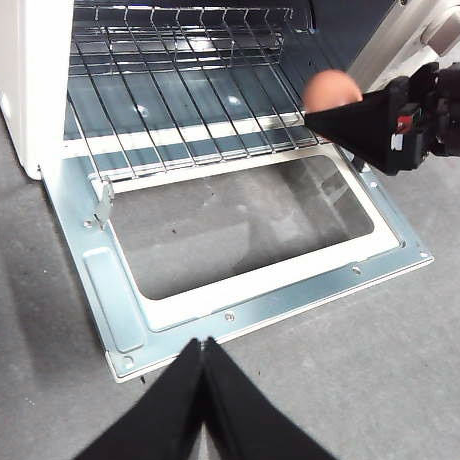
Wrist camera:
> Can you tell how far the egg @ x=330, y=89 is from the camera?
38.6 centimeters
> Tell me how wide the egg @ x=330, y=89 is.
4.5 centimeters
